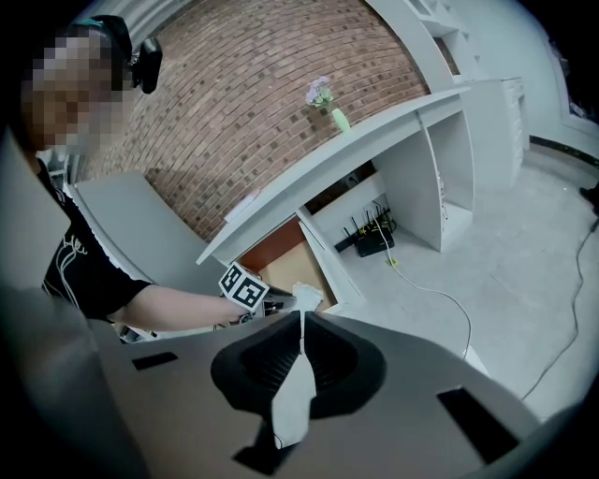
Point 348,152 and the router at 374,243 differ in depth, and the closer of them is point 348,152.
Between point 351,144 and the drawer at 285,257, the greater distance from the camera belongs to the drawer at 285,257.
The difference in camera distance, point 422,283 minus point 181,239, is -14.5 cm.
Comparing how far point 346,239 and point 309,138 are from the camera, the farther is point 346,239.
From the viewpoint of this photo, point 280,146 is 79.5 cm away.
